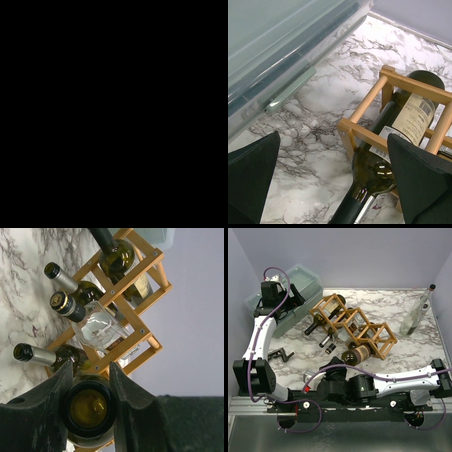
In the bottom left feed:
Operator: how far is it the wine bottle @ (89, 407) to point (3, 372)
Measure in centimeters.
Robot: 30.1 cm
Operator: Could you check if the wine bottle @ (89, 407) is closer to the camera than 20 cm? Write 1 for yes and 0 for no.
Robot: 1
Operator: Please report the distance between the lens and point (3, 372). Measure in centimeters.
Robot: 33.3 cm
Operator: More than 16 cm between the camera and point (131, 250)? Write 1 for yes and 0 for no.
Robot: 1
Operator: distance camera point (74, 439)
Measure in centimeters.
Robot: 10.9 cm
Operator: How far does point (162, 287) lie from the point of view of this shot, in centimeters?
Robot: 44.3 cm
